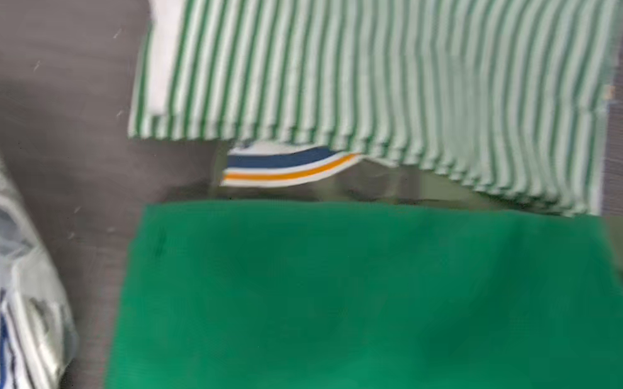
Question: How far does the camera sit from the point at column 326, row 327? Roughly is fine.
Answer: approximately 191 millimeters

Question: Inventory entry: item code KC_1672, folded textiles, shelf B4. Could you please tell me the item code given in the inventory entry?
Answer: The item code is KC_1672.

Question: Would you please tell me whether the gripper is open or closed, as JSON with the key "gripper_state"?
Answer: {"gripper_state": "cannot tell"}

Question: Is it the point at column 277, row 384 or the point at column 84, row 260 that's farther from the camera?
Answer: the point at column 84, row 260

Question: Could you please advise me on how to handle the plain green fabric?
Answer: Grip it gently by an edge and lift it slowly so that it stays neat and doesn't drag the other pieces along.

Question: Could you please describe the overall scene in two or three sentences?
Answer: Several pieces of fabric, which may be folded garments, lie on a dark, wood-like surface. One is plain green, another has green and white stripes, and a bit of white material with navy and orange stripes shows between them. At the left edge there is something that looks like a clear plastic bag with striped material inside.

